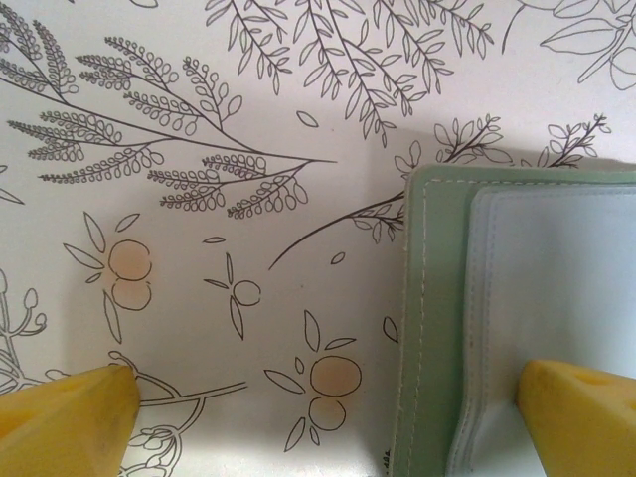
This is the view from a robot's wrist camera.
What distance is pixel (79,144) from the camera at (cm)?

9.1

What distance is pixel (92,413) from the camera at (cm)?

7.7

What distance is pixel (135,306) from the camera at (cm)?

9.5

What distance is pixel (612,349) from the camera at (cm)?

9.4

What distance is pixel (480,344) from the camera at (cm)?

8.8

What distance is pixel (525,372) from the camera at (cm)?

9.1

